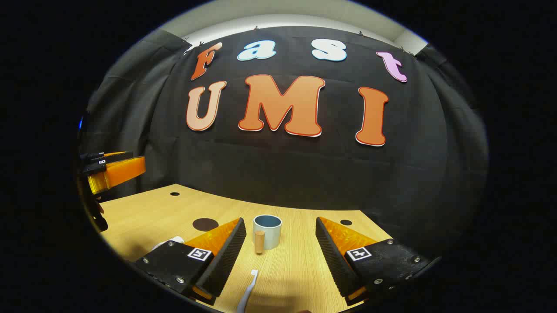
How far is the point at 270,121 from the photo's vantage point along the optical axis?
597 millimetres

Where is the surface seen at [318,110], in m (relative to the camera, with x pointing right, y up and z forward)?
(0.166, 0.243, 0.545)

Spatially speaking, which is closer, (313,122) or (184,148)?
(313,122)

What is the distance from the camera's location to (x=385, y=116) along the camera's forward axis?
479 mm

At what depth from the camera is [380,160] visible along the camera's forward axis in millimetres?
533

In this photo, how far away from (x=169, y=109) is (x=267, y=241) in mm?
1131

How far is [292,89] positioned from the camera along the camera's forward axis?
1.776 feet

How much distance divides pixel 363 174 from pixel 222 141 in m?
0.73

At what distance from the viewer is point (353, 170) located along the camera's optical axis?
1.890ft

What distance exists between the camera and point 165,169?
76.9 centimetres

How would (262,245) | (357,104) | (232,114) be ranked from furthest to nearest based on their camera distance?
(232,114), (357,104), (262,245)

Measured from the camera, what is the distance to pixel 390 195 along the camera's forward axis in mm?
552

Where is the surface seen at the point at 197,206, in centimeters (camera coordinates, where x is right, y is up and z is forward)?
(-35.8, -22.6, 49.9)

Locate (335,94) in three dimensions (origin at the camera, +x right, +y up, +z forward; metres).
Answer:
(0.245, 0.332, 0.511)

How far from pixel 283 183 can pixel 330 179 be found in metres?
0.22

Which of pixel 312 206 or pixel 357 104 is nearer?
pixel 357 104

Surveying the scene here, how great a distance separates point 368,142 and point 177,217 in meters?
0.84

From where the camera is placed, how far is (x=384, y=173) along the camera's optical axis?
54.1 centimetres

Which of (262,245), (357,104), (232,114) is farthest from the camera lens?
(232,114)

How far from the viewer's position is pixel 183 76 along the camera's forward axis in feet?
2.13

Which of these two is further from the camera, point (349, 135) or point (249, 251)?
point (349, 135)

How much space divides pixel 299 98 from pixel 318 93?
0.09 metres

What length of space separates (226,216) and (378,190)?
0.72 metres
